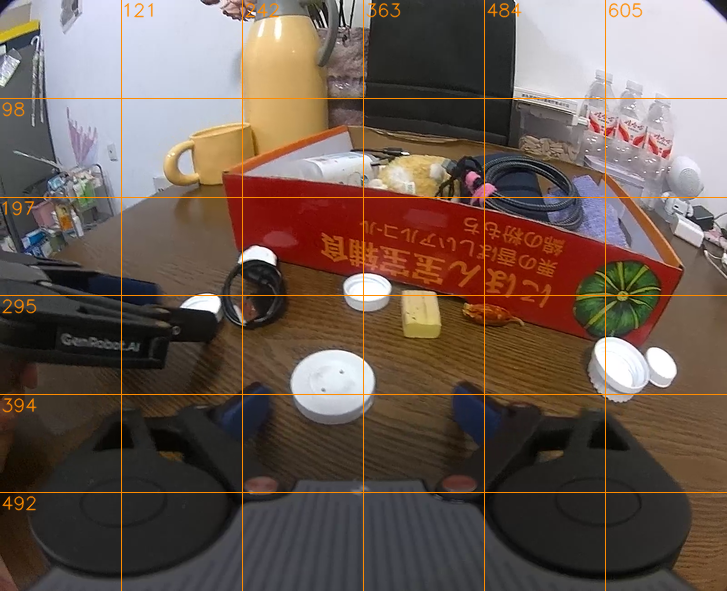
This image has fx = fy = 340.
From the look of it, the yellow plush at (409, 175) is 25.8 centimeters from the camera.
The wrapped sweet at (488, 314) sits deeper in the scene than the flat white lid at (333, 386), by 3.9 centimeters.
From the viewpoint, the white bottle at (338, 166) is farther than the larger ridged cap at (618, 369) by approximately 11.2 centimeters.
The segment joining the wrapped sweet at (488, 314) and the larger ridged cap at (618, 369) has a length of 8.8 centimeters.
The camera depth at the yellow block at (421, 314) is 19.5 centimeters.
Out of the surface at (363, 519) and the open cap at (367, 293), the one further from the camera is the open cap at (367, 293).
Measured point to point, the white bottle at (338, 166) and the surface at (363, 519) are 26.2 centimeters apart.
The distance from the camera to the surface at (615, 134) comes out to 40.6 centimeters.
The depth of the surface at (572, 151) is 41.8 centimeters.
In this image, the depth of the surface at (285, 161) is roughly 29.2 centimeters.
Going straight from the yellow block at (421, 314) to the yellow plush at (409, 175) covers 12.7 centimeters.
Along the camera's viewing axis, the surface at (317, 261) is 24.3 centimeters out.
